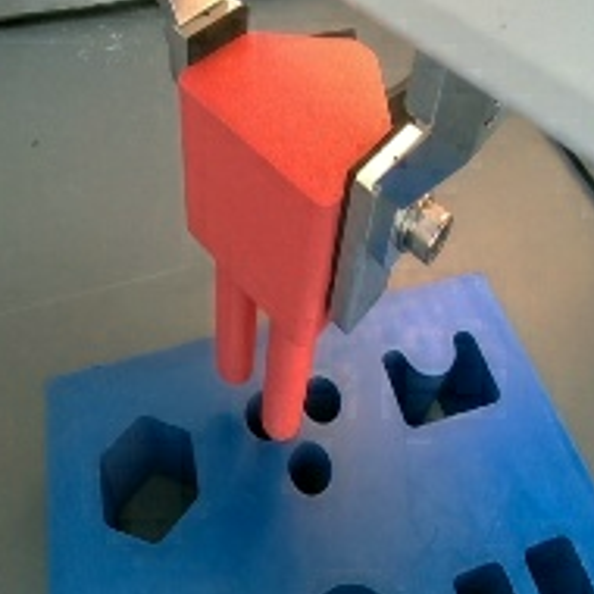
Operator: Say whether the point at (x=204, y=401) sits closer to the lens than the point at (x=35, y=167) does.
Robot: yes
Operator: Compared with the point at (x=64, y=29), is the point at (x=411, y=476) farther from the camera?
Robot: no
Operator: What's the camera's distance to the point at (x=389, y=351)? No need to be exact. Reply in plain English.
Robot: I'd say 246 millimeters.
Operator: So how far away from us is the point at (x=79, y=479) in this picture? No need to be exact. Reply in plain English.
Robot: The depth is 193 millimeters.
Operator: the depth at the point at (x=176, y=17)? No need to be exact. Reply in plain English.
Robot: About 128 millimeters from the camera.
